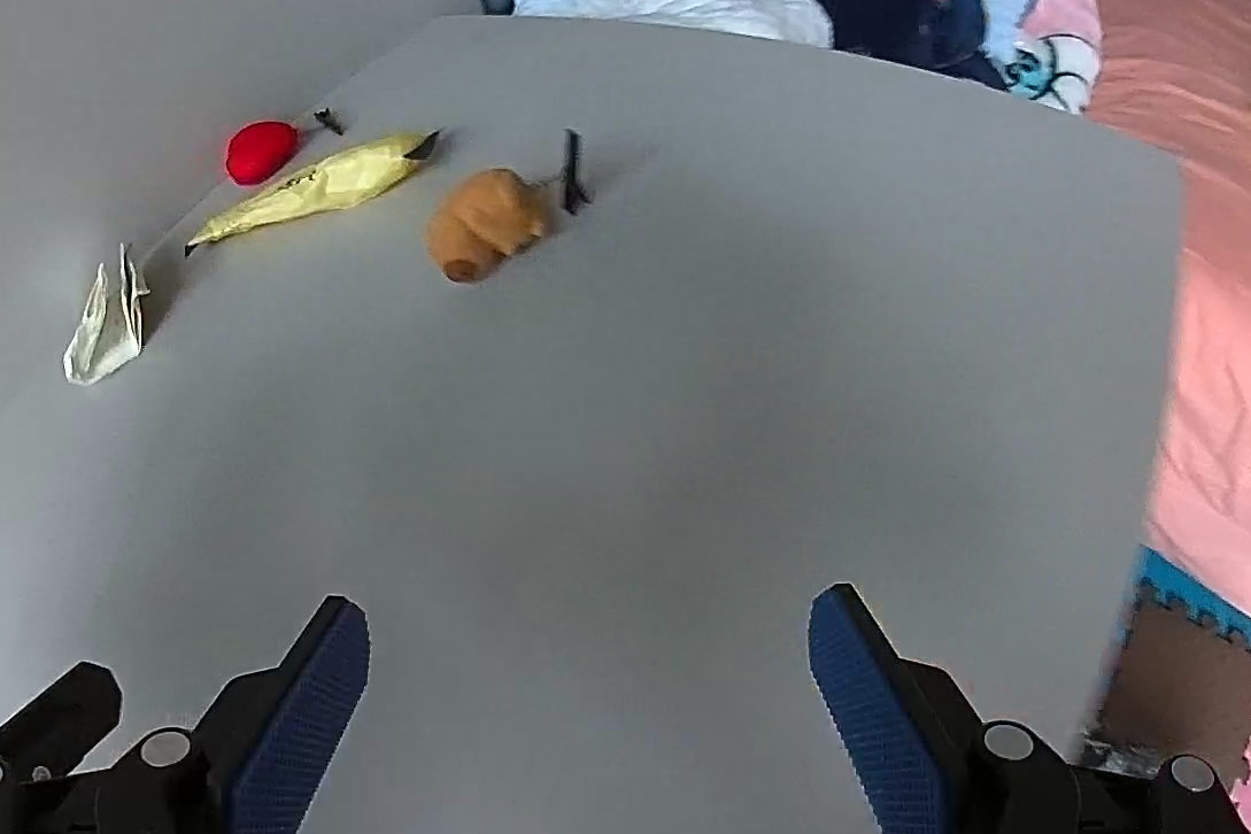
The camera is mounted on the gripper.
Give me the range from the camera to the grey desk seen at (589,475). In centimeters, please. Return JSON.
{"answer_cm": 21.1}
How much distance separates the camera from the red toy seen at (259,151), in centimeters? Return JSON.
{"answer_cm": 36.6}
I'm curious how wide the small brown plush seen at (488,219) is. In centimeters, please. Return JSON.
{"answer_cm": 4.9}
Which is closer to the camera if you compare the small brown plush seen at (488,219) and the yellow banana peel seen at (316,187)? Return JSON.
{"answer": "small brown plush"}
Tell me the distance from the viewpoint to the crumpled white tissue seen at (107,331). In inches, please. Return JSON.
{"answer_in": 12.3}
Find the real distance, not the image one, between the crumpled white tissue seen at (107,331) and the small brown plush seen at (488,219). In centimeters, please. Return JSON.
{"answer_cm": 22.8}
